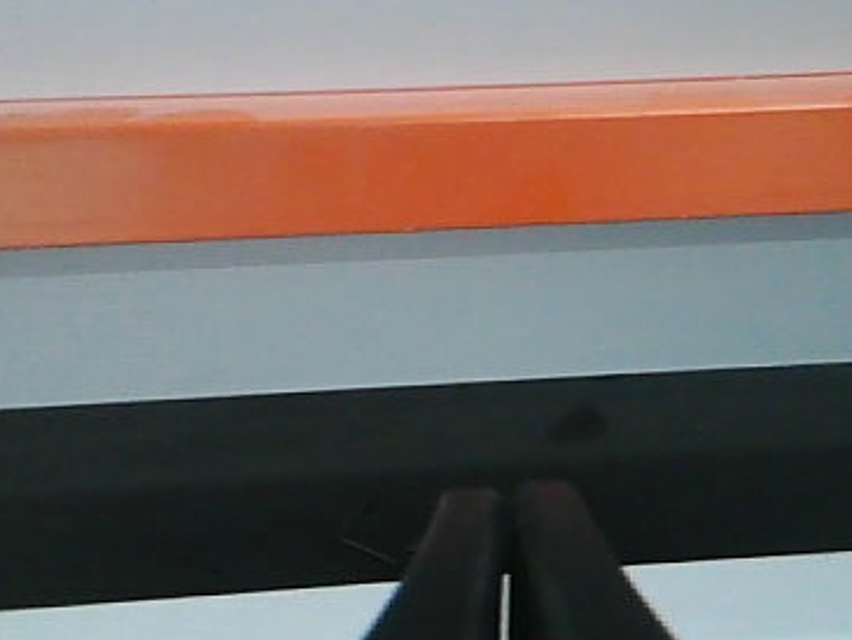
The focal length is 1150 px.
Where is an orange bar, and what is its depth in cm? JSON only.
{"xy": [164, 169], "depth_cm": 20.2}
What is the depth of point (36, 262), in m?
0.22
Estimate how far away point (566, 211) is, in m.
0.21
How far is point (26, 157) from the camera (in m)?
0.20
